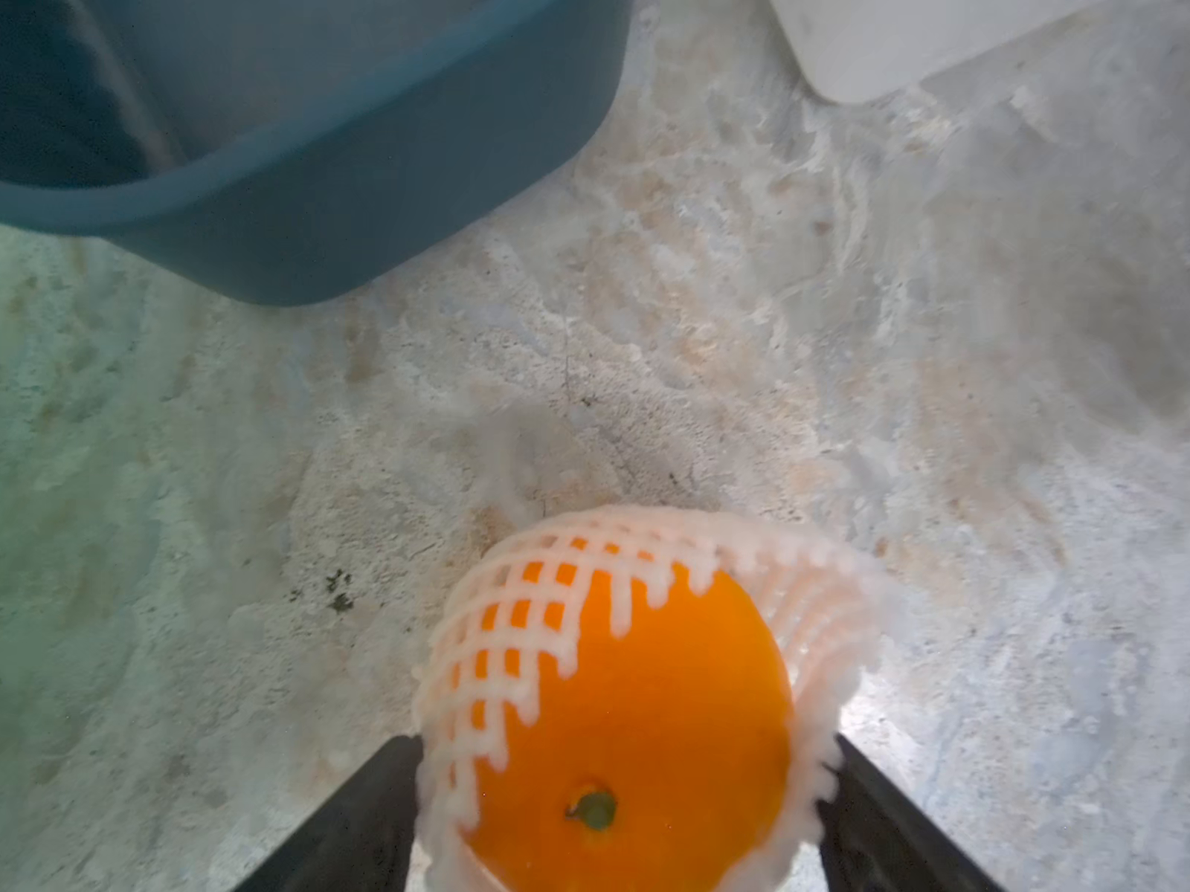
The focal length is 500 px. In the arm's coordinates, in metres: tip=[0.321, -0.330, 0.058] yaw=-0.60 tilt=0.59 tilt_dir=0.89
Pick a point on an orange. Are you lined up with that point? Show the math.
Orange: pixel (640, 717)
Going straight down, the gripper lands at: (621, 744)
Offset right in the picture ~ 0.003 m
Offset up in the picture ~ 0.009 m
Picture right, in the arm's axes = (cos(yaw), sin(yaw)) = (cos(-0.60), sin(-0.60)) = (0.825, -0.565)
Picture up, in the arm's axes = (-sin(yaw), cos(yaw)) = (0.565, 0.825)
Move = offset right * picture right + offset up * picture up = 0.003 * (0.825, -0.565) + 0.009 * (0.565, 0.825) = (0.008, 0.006) m
New position = tip + move = (0.321, -0.330) + (0.008, 0.006) = (0.329, -0.324) m
Length of the move = sqrt(0.008**2 + 0.006**2) = 0.010 m
Lined up (within 0.02 m)? 0.010 < 0.02, so yes
